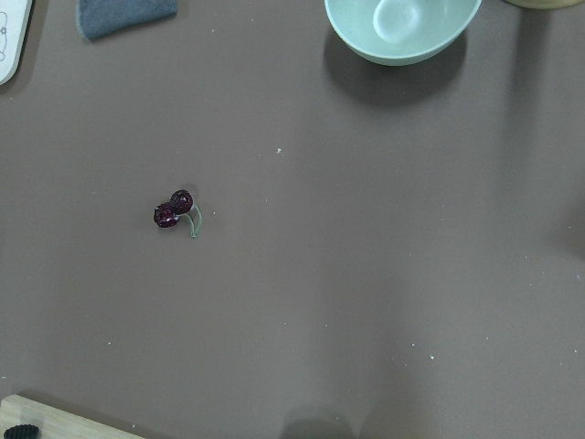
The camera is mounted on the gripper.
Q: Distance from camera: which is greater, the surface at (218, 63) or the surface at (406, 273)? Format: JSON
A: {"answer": "surface at (218, 63)"}
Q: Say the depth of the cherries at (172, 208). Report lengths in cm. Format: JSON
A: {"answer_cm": 43.6}
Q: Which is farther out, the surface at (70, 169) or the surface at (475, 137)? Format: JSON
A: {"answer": "surface at (70, 169)"}
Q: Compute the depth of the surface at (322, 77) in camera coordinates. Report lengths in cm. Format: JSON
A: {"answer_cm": 42.7}
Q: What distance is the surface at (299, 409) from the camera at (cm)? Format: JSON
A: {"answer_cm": 41.0}
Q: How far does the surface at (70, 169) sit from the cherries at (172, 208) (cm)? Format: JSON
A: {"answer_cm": 15.5}
